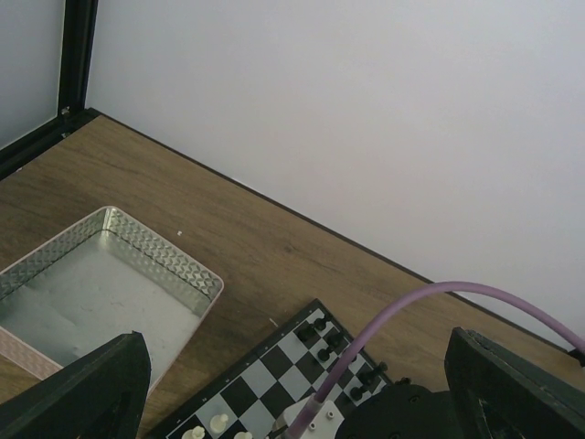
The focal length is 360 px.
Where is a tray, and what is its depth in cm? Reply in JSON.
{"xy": [106, 279], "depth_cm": 41.0}
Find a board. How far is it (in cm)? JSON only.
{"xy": [281, 370], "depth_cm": 42.2}
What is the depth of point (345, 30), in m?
0.495
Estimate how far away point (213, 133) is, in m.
0.622
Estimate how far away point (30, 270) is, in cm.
35.9
